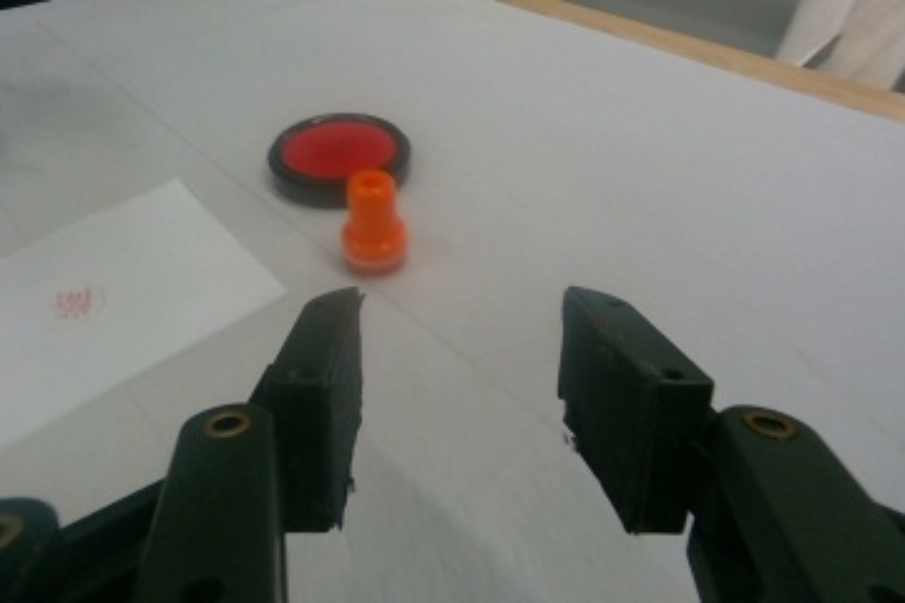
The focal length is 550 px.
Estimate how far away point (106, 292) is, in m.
0.21
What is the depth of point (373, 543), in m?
0.15
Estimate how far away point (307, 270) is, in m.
0.22
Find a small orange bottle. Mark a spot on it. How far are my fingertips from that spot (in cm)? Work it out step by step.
Where the fingertips would meet: pixel (456, 332), depth ≈ 11.2 cm
Small orange bottle: pixel (375, 232), depth ≈ 21.0 cm
Forward = object depth - fingertip depth = 21.0 - 11.2 = 9.8 cm
Right of the fingertips ≈ -2.3 cm
Down from the fingertips ≈ -3.3 cm
Distance = sqrt(forward^2 + right^2 + down^2) = sqrt(9.8^2 + (-2.3)^2 + (-3.3)^2) = 10.6 cm
